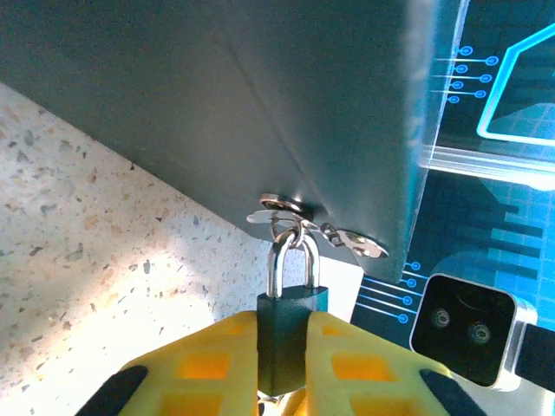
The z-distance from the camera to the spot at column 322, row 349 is 2.7 in.
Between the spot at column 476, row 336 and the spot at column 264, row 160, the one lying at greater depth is the spot at column 476, row 336.
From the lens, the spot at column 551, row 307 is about 23.9 in away.
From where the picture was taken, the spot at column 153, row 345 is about 4.8 in away.
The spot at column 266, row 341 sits 3.4 in from the camera.
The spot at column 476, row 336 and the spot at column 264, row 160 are 5.6 in apart.
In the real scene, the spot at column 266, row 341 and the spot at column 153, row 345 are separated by 2.2 in, point to point.
